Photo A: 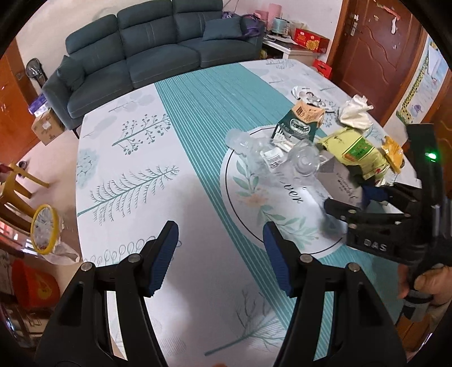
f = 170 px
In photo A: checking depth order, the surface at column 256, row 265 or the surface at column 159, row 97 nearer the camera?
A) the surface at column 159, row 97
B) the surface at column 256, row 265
B) the surface at column 256, row 265
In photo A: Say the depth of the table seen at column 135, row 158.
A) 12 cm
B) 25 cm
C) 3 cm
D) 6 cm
B) 25 cm
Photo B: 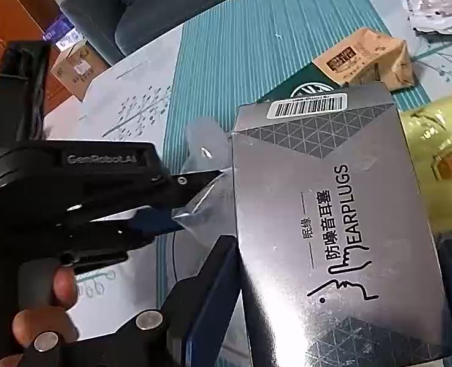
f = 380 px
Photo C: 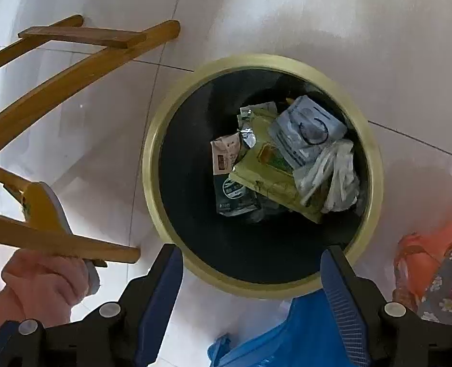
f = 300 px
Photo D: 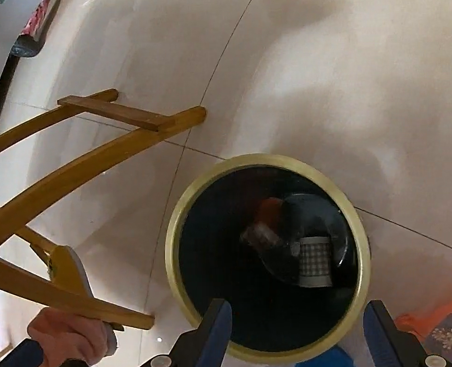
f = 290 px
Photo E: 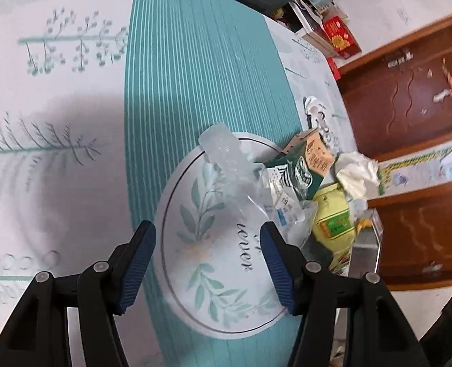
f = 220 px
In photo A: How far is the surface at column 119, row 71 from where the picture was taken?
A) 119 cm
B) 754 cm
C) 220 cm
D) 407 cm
A) 119 cm
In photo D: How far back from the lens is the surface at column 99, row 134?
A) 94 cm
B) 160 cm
A) 94 cm
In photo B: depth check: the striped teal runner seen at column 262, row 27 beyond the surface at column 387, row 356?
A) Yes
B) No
A) Yes
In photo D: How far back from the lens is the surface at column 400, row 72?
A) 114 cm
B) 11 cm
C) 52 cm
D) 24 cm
C) 52 cm
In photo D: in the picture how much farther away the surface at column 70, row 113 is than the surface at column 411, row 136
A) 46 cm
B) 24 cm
B) 24 cm
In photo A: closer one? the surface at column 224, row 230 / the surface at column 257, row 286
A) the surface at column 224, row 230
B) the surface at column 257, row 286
B) the surface at column 257, row 286
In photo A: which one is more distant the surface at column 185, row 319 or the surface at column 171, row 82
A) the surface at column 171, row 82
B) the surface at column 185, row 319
A) the surface at column 171, row 82
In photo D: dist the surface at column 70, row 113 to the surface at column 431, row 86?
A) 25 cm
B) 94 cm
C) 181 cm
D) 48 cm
B) 94 cm
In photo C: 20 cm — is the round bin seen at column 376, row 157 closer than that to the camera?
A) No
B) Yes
A) No
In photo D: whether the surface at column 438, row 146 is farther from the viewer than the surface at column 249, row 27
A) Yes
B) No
B) No
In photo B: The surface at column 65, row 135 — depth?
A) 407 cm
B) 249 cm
B) 249 cm
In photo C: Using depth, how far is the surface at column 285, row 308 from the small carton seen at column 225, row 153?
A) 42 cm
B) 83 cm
A) 42 cm
